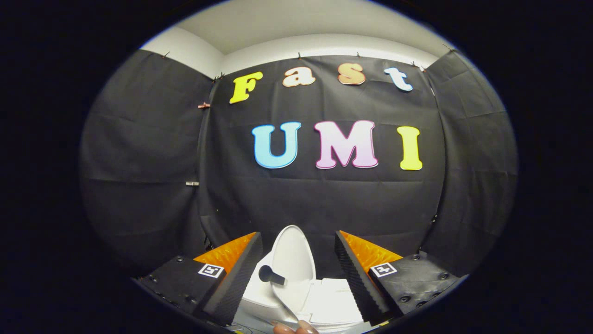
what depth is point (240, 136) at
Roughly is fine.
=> Roughly 94 cm from the viewpoint.
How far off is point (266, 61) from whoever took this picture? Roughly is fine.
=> Estimated at 105 cm.
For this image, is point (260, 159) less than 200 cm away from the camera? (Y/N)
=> Y
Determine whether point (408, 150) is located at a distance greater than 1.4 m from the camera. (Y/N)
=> N
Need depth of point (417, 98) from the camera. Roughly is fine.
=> Point (417, 98) sits about 71 cm away.
